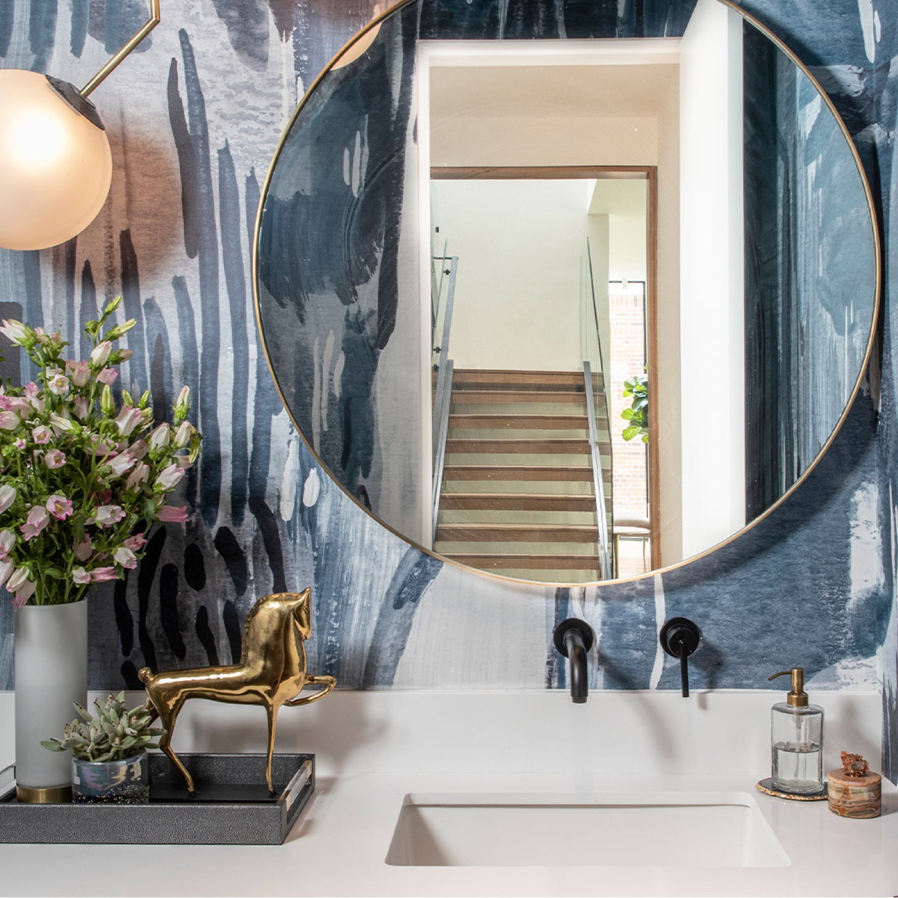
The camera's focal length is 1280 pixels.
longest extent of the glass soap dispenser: 0.16 m
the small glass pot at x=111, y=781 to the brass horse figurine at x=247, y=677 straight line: 0.20 m
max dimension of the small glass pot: 0.09 m
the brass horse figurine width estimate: 0.23 m
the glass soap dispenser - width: 0.07 m
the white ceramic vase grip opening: 0.09 m
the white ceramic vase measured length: 0.25 m
